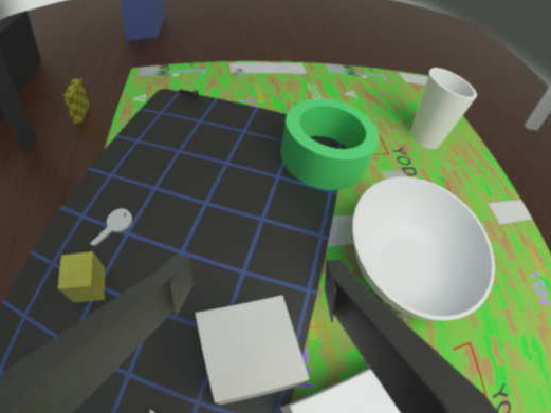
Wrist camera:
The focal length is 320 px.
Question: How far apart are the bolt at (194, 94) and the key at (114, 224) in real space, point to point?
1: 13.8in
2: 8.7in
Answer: 2

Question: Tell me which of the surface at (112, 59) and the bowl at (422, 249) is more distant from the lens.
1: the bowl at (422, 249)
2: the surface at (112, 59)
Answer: 2

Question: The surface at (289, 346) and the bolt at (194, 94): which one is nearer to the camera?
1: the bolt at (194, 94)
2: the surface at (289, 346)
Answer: 2

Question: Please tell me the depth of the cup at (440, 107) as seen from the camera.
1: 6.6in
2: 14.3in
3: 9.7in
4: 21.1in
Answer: 2

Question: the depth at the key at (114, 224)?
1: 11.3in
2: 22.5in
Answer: 1

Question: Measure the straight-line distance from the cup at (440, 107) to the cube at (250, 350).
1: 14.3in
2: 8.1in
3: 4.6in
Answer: 1

